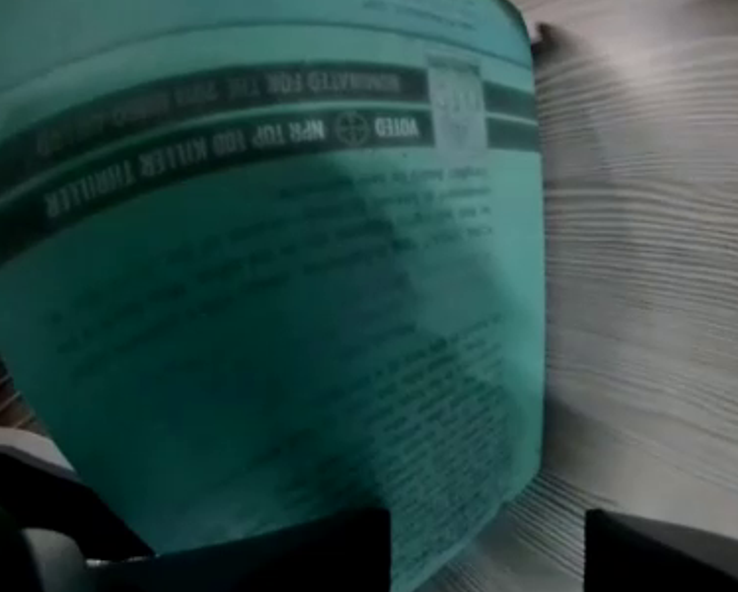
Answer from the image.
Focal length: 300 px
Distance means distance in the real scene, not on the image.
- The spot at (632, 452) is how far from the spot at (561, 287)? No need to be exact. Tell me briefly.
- Somewhere around 90mm.
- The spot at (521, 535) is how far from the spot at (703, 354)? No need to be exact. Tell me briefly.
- Somewhere around 136mm.
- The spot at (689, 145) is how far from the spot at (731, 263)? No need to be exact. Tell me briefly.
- Somewhere around 41mm.
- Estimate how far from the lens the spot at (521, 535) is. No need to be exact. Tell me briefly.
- 115mm.
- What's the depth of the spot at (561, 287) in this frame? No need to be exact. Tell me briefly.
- Somewhere near 114mm.
